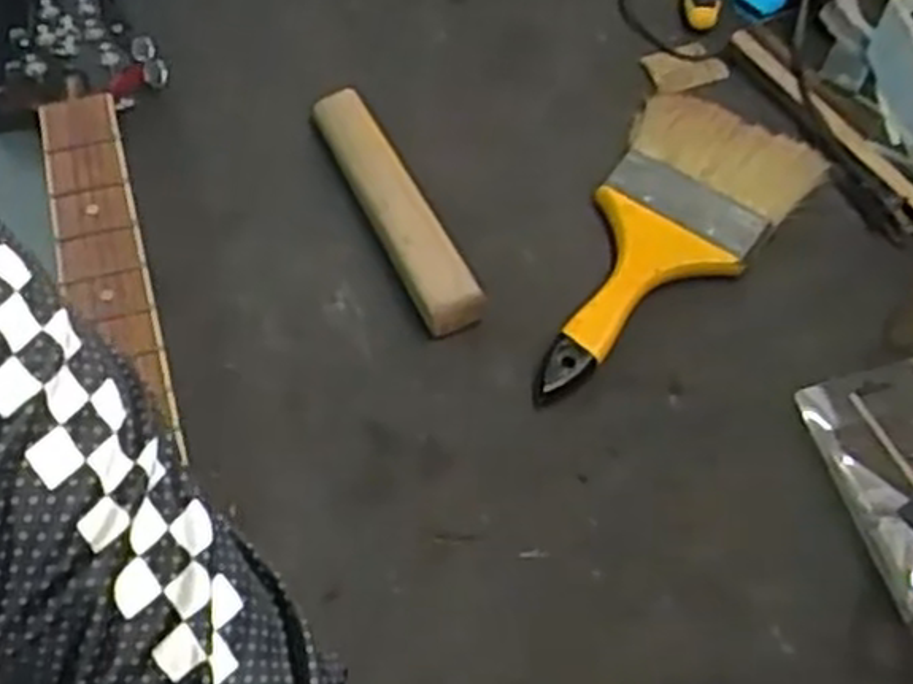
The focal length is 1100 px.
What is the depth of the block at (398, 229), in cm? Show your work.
Edges: (335, 92), (465, 328)
Real size across the view ≈ 16.2 cm
Apparent size = √((465 − 335)² + (328 − 92)²) = 269 px
Depth = focal length × real size / apparent size = 1100 × 16.2 / 269 = 66.2 cm
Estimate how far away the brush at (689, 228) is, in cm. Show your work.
Edges: (782, 133), (537, 402)
Real size across the view ≈ 21.5 cm
Apparent size = √((782 − 537)² + (402 − 133)²) = 364 px
Depth = focal length × real size / apparent size = 1100 × 21.5 / 364 = 65.0 cm
